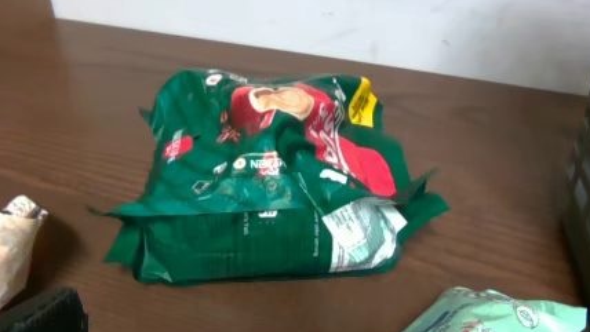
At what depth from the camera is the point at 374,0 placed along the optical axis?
0.574 m

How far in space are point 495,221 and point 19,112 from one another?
486 mm

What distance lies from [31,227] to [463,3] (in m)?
0.520

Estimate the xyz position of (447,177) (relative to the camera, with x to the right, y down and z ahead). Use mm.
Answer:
(143, 10, 419)

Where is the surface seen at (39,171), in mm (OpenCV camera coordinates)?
(-226, 5, 397)

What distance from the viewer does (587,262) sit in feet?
1.040

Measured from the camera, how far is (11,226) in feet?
0.807

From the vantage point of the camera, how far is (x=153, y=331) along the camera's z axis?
0.277m

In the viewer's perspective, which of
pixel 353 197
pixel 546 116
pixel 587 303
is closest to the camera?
pixel 587 303

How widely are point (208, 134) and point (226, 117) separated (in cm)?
1.8

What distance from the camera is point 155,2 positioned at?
0.657m

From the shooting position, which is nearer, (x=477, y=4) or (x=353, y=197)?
(x=353, y=197)

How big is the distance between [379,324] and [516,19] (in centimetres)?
43.7

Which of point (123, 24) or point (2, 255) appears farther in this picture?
point (123, 24)

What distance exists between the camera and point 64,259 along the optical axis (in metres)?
0.319

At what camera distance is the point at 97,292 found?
0.977 feet

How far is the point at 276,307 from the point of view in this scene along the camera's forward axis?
0.966 ft

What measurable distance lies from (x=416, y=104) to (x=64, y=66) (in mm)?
447

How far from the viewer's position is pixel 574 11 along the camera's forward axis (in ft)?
1.701

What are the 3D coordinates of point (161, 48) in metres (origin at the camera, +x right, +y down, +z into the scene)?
(-0.188, -0.166, 0.631)

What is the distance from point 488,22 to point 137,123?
437 millimetres

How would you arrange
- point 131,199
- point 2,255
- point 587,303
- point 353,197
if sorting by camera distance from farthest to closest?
1. point 131,199
2. point 353,197
3. point 2,255
4. point 587,303

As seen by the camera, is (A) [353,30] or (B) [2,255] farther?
(A) [353,30]
